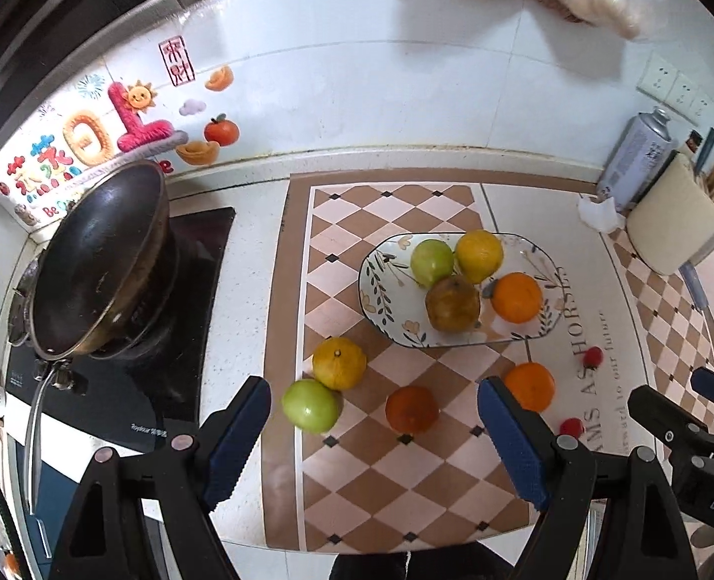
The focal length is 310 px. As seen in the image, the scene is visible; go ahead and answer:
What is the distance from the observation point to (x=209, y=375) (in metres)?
0.352

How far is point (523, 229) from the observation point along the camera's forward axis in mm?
427

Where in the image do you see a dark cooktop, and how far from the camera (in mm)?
[121,405], 327 mm

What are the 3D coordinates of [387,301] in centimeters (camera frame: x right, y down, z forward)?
(3.8, 1.4, 37.5)

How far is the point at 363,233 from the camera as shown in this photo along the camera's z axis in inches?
17.23

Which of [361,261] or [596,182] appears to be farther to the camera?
[596,182]

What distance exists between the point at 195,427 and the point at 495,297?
1.320 ft

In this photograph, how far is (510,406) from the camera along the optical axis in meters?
0.086

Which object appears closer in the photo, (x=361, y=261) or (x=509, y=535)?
(x=509, y=535)

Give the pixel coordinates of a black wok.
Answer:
(96, 261)

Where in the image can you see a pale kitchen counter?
(251, 276)

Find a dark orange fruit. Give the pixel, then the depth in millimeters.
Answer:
(411, 409), 275 millimeters

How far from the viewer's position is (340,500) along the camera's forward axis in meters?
0.277

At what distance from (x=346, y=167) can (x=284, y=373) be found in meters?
0.345

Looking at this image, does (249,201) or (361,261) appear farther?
(249,201)

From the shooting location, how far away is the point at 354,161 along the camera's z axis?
0.482 m

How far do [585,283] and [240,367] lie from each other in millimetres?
510

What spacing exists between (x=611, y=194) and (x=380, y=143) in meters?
0.461

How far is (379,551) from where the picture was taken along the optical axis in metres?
0.245

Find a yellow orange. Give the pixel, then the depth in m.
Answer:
(339, 363), 0.298 m

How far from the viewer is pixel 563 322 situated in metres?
0.353

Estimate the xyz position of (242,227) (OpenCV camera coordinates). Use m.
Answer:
(-0.185, -0.100, 0.461)
